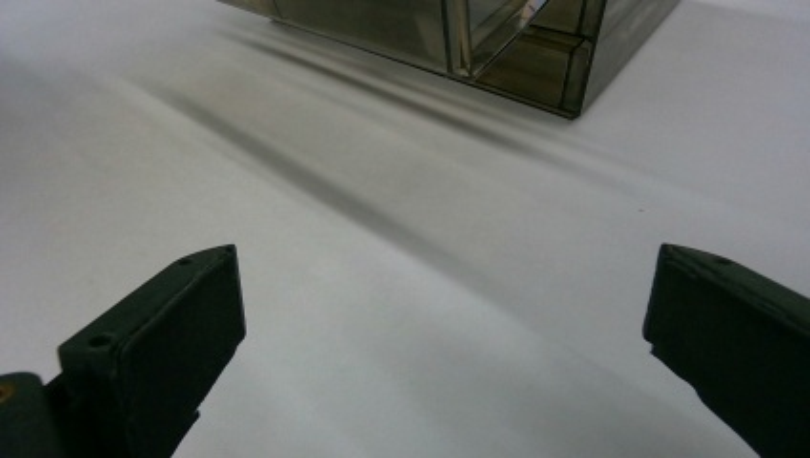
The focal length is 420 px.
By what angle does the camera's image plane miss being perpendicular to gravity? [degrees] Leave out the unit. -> 39
